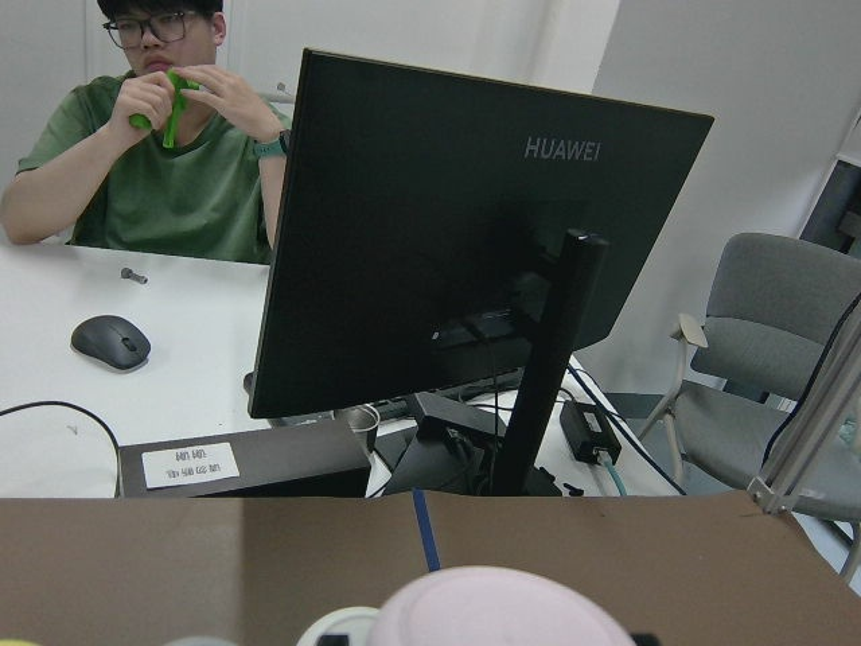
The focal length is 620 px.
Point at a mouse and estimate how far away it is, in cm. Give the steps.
Pixel: (105, 337)
Endpoints: (79, 324), (147, 356)
Size in pixels = sqrt((147 - 79)**2 + (356 - 324)**2) = 75 px
Real size ~ 9.7 cm
Distance from the camera = focal length * real size / size in pixels = 620 * 9.7 / 75 = 80.2 cm
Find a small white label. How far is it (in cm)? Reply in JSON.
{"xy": [190, 464], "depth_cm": 57.9}
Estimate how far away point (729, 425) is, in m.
1.606
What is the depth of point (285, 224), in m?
0.459
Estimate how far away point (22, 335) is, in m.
0.805
